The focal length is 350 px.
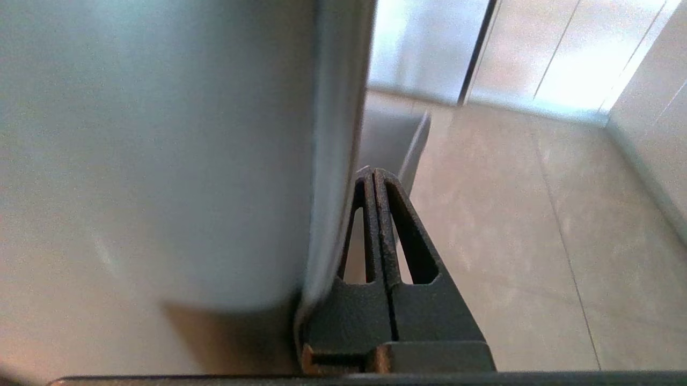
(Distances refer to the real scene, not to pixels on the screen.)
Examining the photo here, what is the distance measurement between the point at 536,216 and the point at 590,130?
741 mm

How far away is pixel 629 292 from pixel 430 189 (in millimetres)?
600

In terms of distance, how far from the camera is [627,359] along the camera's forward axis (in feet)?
2.55

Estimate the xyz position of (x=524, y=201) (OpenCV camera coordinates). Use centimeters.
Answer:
(58.7, 2.3, 114.5)

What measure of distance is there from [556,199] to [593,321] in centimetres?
45.1

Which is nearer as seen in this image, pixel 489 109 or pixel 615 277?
pixel 615 277

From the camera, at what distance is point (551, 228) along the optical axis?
1.07 metres

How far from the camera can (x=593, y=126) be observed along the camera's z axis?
5.101 ft

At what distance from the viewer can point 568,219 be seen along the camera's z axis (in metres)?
1.10

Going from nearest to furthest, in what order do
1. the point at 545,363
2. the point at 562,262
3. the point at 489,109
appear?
the point at 545,363
the point at 562,262
the point at 489,109

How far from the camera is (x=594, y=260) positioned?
0.99m

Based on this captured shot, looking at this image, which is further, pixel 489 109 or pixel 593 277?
pixel 489 109

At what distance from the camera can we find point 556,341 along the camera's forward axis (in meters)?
0.80

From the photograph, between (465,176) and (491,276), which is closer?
(491,276)

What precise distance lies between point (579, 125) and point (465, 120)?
0.55 meters

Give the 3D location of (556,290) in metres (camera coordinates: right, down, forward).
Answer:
(0.546, 0.252, 0.901)

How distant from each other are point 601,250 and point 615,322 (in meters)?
0.24

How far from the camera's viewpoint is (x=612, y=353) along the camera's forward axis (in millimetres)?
788

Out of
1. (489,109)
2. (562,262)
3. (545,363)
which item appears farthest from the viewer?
(489,109)

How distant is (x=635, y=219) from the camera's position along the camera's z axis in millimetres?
1130

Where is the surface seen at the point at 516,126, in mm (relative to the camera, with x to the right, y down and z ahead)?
(730, -295, 1492)

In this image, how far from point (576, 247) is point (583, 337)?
0.30 metres

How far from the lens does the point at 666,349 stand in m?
0.80
